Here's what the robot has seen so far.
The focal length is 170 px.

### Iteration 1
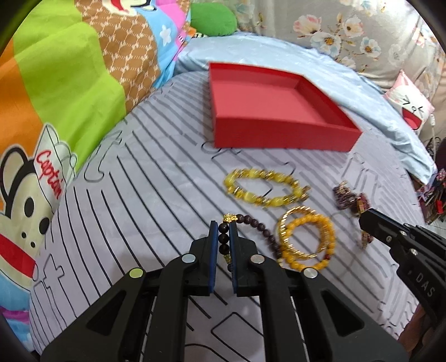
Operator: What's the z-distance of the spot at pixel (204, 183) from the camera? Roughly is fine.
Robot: approx. 7 in

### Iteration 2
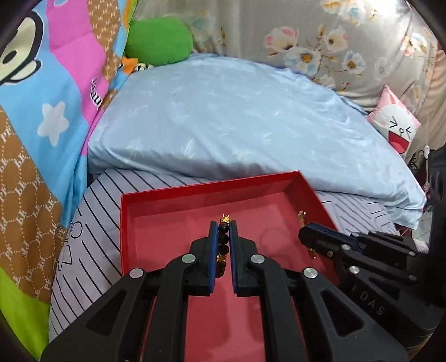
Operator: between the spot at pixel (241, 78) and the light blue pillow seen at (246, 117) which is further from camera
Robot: the spot at pixel (241, 78)
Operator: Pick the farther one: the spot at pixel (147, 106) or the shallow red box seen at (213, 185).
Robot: the spot at pixel (147, 106)
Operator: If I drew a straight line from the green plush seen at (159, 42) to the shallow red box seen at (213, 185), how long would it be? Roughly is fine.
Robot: approx. 28 in

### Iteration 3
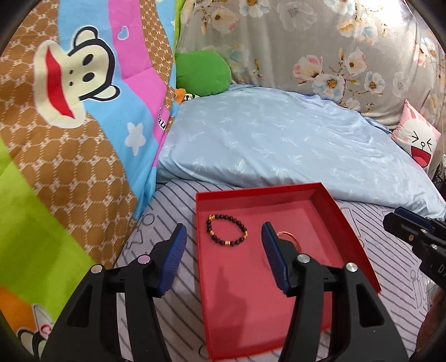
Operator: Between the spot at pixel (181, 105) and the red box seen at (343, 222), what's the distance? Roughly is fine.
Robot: approx. 26 in
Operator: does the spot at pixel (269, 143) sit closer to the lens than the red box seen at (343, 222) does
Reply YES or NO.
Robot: NO
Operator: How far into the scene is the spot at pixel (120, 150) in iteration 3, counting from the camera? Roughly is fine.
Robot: approx. 10 in
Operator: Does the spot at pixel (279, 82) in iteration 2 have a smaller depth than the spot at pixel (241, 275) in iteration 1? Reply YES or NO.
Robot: NO
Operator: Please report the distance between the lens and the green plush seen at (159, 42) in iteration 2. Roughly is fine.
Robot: approx. 20 in
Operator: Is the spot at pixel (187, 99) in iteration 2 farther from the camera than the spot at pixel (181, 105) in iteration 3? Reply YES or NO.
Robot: NO
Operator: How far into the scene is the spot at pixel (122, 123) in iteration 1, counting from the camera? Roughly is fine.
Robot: approx. 9 in
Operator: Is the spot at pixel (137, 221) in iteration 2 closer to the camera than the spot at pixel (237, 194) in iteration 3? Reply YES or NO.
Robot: YES
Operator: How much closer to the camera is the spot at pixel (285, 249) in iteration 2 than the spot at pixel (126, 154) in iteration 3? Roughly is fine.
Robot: 2 in
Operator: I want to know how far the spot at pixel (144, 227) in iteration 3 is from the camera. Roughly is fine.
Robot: approx. 11 in
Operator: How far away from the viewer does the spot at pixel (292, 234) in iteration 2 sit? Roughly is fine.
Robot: approx. 9 in
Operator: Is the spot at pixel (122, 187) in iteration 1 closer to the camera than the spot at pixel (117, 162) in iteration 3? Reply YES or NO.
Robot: YES
